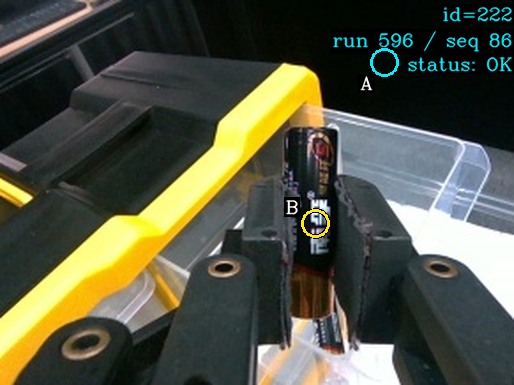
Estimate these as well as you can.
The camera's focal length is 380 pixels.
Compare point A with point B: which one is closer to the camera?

point B

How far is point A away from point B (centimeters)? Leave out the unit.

127.4

